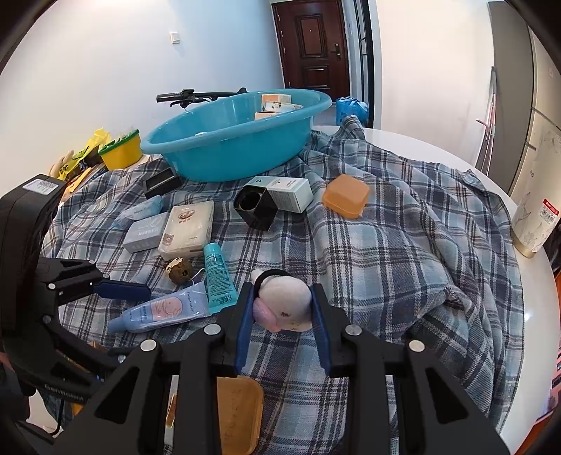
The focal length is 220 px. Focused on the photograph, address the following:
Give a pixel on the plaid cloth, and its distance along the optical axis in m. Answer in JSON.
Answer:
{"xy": [386, 252], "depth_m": 0.158}

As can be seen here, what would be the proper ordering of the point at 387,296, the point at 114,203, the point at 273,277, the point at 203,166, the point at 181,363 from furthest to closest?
the point at 114,203, the point at 203,166, the point at 387,296, the point at 273,277, the point at 181,363

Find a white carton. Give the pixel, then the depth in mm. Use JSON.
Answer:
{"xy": [289, 193], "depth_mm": 209}

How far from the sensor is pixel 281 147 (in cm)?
28.4

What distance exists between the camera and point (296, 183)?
21.7cm

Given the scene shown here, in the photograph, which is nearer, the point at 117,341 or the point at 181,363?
the point at 181,363

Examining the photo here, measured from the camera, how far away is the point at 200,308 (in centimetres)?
16.7

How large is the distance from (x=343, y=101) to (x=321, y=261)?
2.661m

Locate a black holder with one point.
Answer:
(254,205)

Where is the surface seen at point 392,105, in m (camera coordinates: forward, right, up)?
(1.116, 0.765, 0.866)

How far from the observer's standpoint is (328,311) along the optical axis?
0.287ft

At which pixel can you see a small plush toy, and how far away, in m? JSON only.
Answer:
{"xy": [286, 305], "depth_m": 0.100}

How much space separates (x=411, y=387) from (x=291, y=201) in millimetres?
191

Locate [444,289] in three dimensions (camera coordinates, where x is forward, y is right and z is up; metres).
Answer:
(0.112, 0.112, -0.038)

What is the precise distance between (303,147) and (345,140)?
0.082 metres

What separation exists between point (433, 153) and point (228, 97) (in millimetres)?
482

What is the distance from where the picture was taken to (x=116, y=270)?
216 mm

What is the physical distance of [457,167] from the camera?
0.290 m

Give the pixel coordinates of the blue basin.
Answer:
(238, 140)

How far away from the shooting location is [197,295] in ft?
0.576

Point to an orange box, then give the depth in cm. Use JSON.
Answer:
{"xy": [345, 196], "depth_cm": 19.5}

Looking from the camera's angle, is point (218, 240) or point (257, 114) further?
point (257, 114)

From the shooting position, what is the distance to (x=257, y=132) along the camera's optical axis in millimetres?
241
